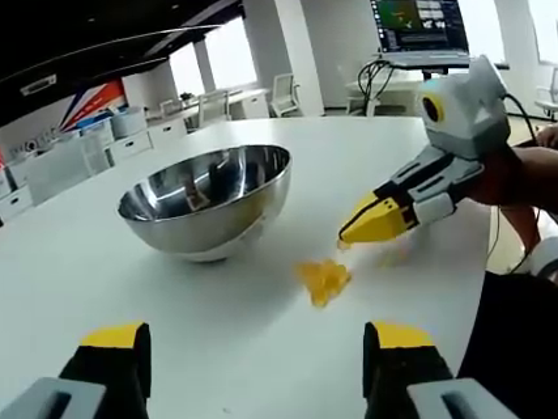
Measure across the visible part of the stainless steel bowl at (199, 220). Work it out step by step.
True span ≈ 15.2 cm
Edge pixels: (134, 230), (287, 182)
Span in the image = √((287 - 134)² + (230 - 182)²) = 160 px
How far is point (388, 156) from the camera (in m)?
0.49
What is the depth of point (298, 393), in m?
0.14
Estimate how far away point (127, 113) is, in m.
2.33
